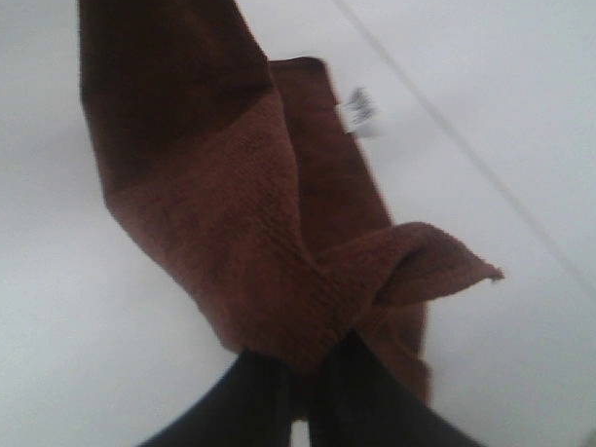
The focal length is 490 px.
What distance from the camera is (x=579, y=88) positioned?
1.321ft

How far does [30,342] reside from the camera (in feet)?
0.80

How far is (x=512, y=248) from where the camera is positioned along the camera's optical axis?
0.33 m

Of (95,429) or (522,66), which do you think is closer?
(95,429)

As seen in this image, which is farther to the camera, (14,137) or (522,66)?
(522,66)

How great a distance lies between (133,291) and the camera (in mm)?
263

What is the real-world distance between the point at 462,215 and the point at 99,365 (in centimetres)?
23.7

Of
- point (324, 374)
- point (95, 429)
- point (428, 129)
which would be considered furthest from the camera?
point (428, 129)

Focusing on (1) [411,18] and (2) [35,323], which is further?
(1) [411,18]

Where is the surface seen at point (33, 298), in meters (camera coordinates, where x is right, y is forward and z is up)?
(-0.133, 0.250, -0.037)

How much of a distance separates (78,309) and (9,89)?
13.0cm

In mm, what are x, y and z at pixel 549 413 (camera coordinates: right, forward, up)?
(151, 299, -114)

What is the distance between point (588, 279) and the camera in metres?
0.34

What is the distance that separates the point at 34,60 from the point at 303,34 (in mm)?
173

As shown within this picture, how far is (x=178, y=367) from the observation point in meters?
0.26

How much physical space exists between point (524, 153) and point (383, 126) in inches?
4.39

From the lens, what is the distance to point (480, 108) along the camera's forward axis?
1.207ft

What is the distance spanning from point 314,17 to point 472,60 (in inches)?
5.23

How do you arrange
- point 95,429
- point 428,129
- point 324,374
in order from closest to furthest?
point 324,374, point 95,429, point 428,129

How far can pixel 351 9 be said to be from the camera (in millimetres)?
368

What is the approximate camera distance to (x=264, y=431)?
0.07m

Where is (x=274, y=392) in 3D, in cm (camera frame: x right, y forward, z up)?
(-0.4, 7.7, -2.6)

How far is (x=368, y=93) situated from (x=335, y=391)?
0.30 meters
